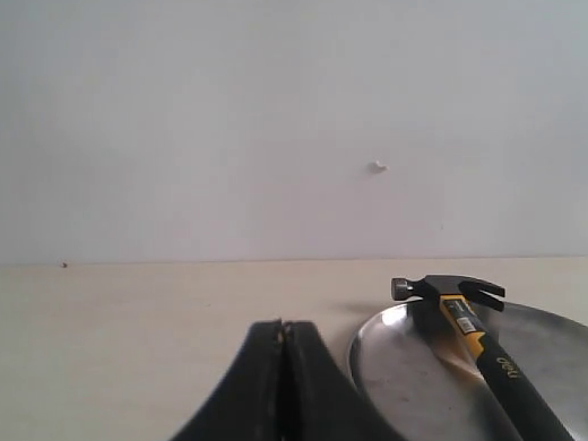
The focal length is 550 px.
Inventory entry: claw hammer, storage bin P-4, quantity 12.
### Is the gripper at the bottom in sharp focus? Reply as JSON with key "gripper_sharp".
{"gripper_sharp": false}

### please estimate depth for the spot at [403, 304]
Measure in metres. Just the number.
0.57

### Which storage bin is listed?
Bin P-4

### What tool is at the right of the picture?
It is a claw hammer with a black and yellow-orange handle.

### Which one is less deep in the scene, the plate seen at [417, 386] or the spot at [117, 321]?
plate seen at [417, 386]

### By how much does the camera's distance to the spot at [482, 24] exceed its distance to the spot at [396, 364] in metres? Just the number.
0.11

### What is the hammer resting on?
The hammer is resting on a round, grey metal plate or tray.

### How far does the plate seen at [417, 386] sit from the spot at [278, 283] in metres? Just the number.
0.23

